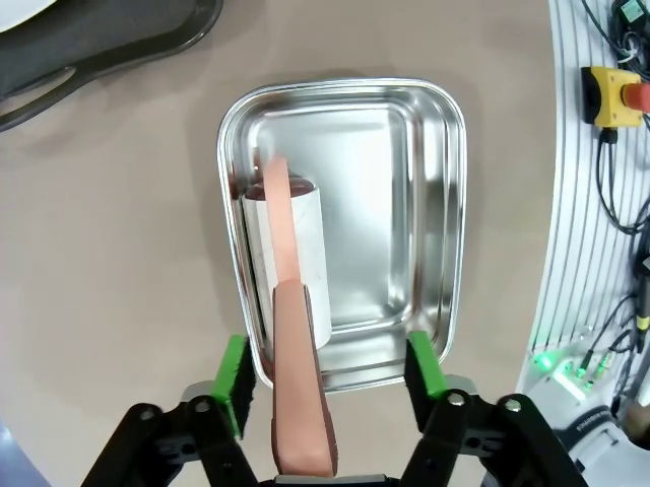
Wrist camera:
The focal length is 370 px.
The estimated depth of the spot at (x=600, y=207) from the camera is 44.2 centimeters.
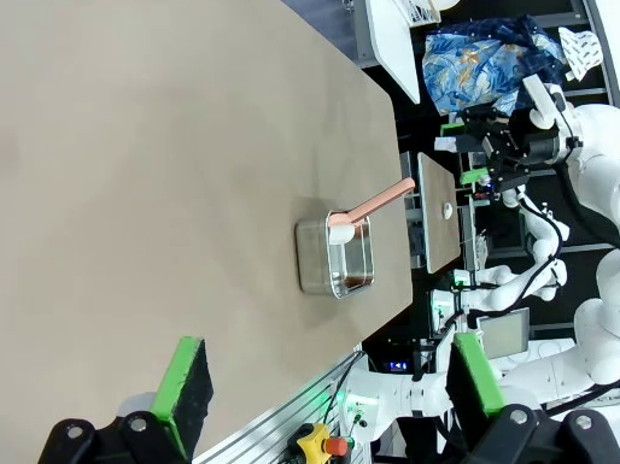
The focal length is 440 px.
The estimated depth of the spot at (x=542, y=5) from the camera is 423.7 centimeters.
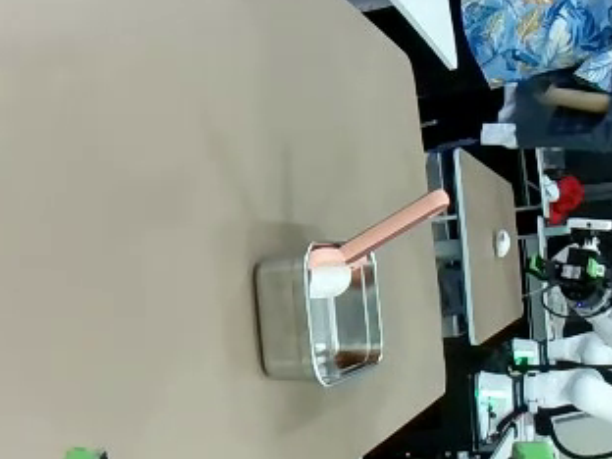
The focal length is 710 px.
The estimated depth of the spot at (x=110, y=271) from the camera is 44.5 centimeters.
